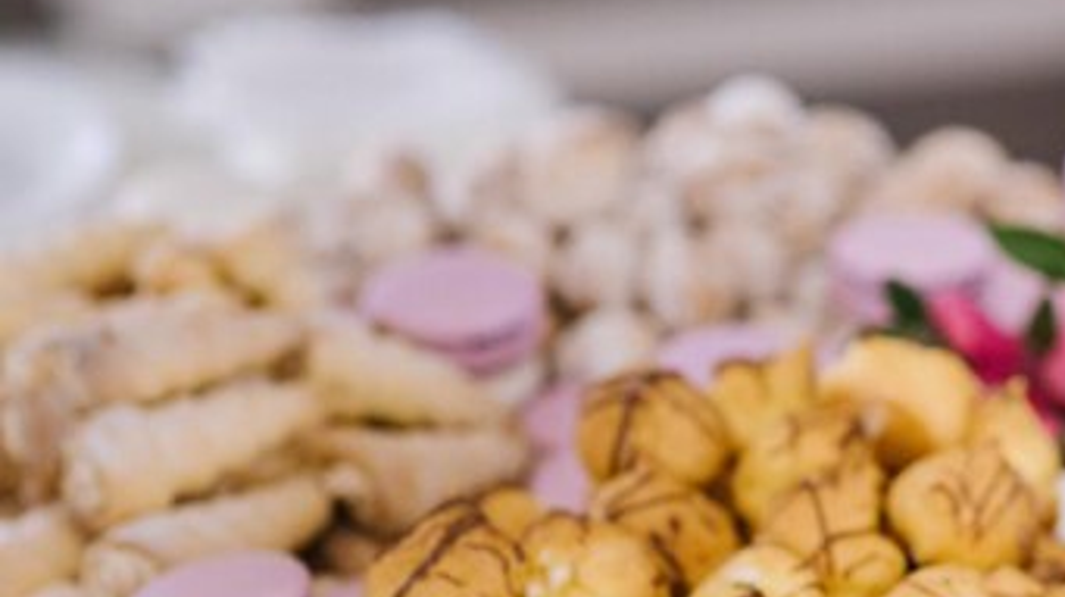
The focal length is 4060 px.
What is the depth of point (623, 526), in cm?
98.2
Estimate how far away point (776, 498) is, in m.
0.991
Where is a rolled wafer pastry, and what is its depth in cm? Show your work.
Position in the image: (179, 448)
Opposite edges: (64, 489), (317, 398)
Size in pixels = sqrt((317 - 64)**2 + (489 - 398)**2) = 269 px
True size ~ 6.9 cm
Depth = focal length * true size / size in pixels = 4060 * 6.9 / 269 = 104.1 cm
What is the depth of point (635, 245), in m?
1.221
